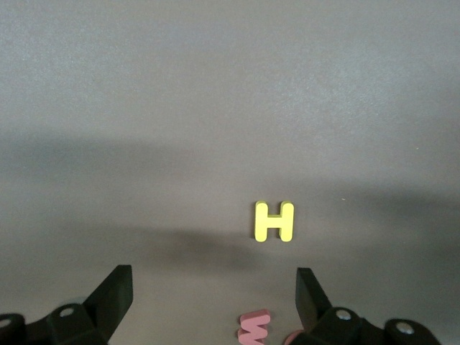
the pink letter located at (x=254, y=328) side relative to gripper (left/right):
Right.
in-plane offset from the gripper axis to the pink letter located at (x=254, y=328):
Right by 29 mm / down by 73 mm.
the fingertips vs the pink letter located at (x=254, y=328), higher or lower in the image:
Higher.
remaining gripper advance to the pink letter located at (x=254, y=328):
63 mm.
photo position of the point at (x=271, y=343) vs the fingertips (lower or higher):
Lower.
